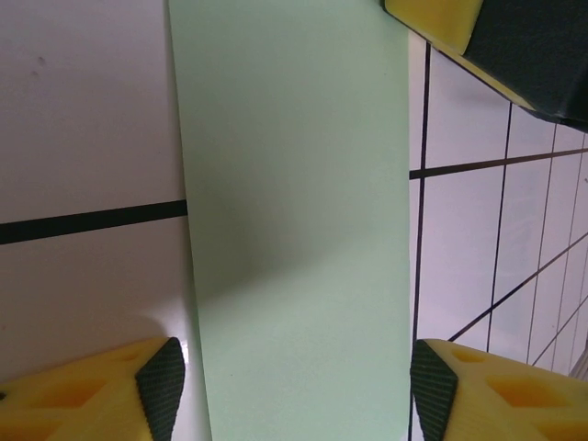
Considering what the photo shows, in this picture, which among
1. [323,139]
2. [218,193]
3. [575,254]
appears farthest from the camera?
[575,254]

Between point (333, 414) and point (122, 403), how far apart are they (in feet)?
0.345

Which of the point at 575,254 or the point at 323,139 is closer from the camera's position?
the point at 323,139

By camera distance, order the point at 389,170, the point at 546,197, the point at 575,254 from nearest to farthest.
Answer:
the point at 389,170 < the point at 546,197 < the point at 575,254

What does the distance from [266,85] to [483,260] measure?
18.8 centimetres

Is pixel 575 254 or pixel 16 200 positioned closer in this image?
pixel 16 200

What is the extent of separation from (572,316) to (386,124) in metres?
0.461

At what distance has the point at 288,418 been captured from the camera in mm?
128

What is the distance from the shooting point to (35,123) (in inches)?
2.72

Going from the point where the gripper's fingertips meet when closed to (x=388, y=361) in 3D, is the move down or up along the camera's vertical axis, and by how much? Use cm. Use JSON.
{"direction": "down", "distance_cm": 3.0}

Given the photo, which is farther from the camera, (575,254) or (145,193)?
(575,254)

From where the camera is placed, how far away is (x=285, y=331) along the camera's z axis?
12.1 cm

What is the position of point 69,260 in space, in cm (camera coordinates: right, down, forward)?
(-4.7, 0.8, 7.6)

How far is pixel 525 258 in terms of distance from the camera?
28.4 cm

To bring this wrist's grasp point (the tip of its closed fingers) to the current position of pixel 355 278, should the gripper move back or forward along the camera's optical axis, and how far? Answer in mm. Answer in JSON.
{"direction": "forward", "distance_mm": 48}

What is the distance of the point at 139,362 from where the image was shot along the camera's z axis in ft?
0.248

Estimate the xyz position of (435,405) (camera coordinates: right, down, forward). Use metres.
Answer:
(0.032, 0.040, 0.080)

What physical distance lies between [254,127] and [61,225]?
5.4 centimetres

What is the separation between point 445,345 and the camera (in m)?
0.084

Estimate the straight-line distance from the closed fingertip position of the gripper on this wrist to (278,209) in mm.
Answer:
43

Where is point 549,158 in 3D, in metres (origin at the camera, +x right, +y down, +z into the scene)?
(0.206, -0.051, 0.288)

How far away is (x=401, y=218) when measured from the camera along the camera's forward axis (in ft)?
0.516

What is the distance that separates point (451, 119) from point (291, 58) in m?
0.102

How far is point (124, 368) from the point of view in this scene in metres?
0.073

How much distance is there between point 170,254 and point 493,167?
0.201 m

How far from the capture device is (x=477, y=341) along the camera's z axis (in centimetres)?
23.9

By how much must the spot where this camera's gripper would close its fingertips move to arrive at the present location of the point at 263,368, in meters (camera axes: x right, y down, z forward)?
(-0.011, 0.013, 0.023)
